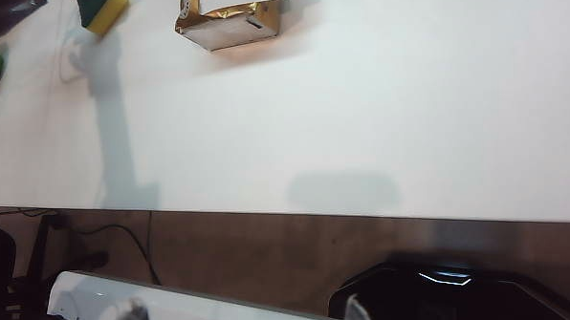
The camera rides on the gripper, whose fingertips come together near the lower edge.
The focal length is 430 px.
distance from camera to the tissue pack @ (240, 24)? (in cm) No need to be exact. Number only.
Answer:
42
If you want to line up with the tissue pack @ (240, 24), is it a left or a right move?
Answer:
left
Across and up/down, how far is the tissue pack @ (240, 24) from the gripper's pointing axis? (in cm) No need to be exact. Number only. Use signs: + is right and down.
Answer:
[-5, 4]
